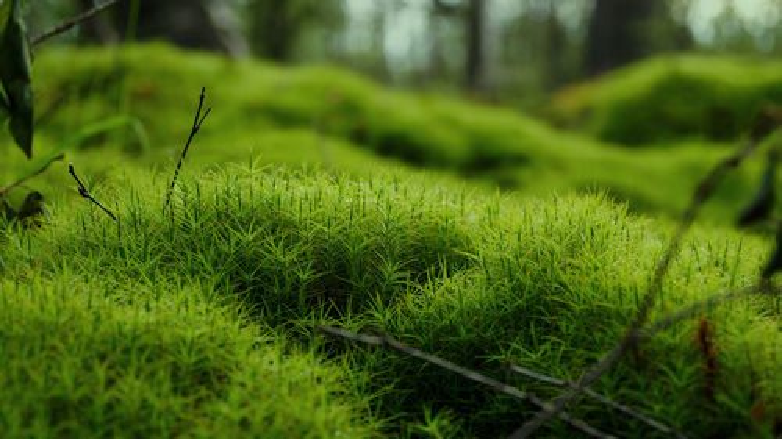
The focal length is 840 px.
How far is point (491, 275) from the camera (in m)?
0.59
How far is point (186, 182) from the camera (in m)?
0.64
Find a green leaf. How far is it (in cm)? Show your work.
Position in the image: (762, 196)
Edges: (751, 224), (776, 153)
Span in the image = √((776 - 751)² + (224 - 153)²) = 75 px
Real span ≈ 3.6 cm
Depth = focal length · real span / span in the image = 840 · 3.6 / 75 = 40.3 cm
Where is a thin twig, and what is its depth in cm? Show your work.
Position in the image: (598, 399)
Edges: (509, 363), (685, 436)
Span in the image = √((685 - 509)² + (436 - 363)²) = 191 px
Real span ≈ 10.6 cm
Depth = focal length · real span / span in the image = 840 · 10.6 / 191 = 46.6 cm
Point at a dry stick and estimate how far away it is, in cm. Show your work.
Position in the image: (188, 144)
Edges: (165, 208), (205, 88)
Span in the image = √((205 - 165)² + (208 - 88)²) = 126 px
Real span ≈ 9.4 cm
Depth = focal length · real span / span in the image = 840 · 9.4 / 126 = 62.7 cm
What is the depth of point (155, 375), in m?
0.48
